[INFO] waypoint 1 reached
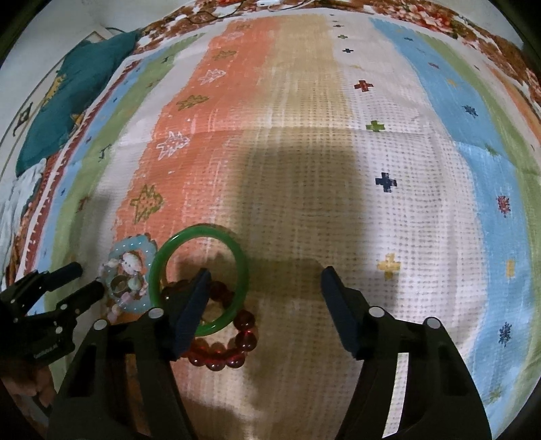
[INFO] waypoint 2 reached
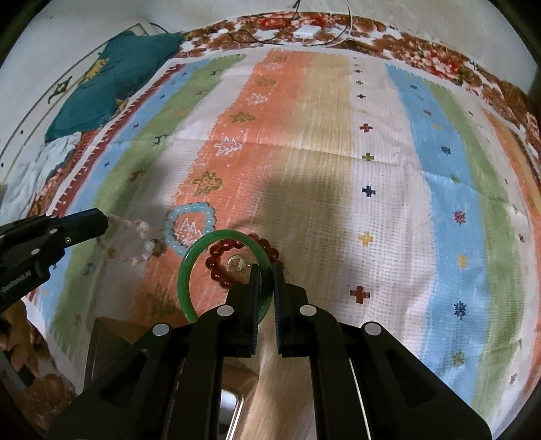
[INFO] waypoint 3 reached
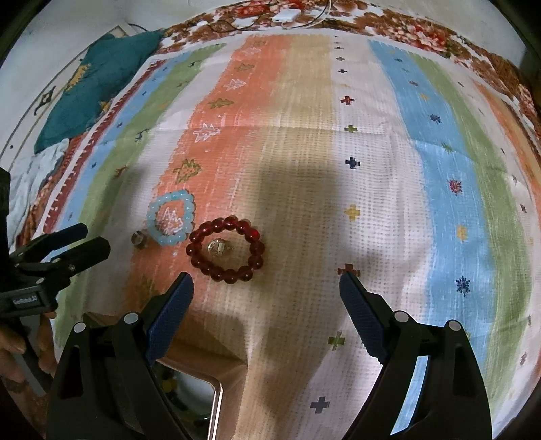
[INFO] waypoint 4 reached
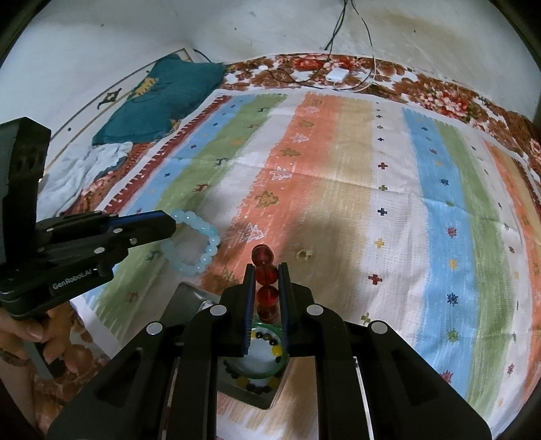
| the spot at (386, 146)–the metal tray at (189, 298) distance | 478 millimeters |
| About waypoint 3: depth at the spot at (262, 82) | 298 millimeters |
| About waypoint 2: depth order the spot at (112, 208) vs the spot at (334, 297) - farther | the spot at (112, 208) |
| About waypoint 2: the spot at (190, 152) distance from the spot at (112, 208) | 155 millimeters |
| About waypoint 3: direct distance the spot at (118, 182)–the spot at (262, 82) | 288 millimeters |
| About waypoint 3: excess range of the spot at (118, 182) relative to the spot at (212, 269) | 73 millimeters |
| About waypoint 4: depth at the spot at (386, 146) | 397 millimeters |
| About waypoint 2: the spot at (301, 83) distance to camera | 343 millimeters |
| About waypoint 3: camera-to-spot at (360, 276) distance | 162 millimeters |
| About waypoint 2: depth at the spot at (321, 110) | 297 millimeters |
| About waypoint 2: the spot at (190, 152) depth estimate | 284 millimeters |
